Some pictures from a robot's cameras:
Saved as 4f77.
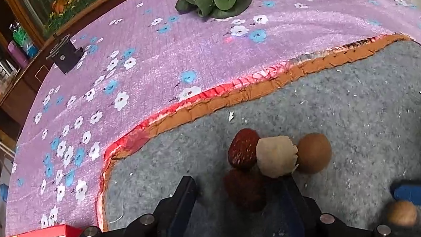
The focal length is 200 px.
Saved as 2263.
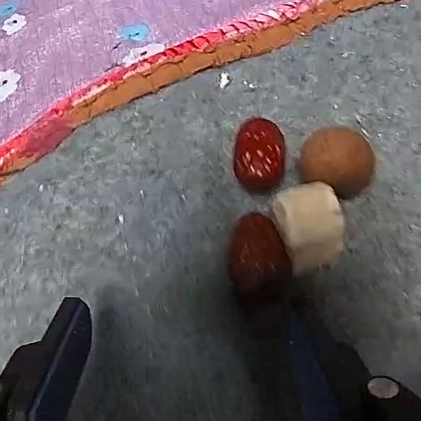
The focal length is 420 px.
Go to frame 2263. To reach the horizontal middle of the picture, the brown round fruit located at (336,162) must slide left.
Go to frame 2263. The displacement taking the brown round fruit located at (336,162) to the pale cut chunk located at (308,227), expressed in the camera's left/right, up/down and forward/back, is 12 mm left, 20 mm down and 8 mm back.
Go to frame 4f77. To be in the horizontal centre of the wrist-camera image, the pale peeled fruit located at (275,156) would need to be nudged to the left.
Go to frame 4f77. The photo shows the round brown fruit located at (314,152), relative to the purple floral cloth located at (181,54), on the right.
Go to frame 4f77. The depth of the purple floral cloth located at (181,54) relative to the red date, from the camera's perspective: farther.
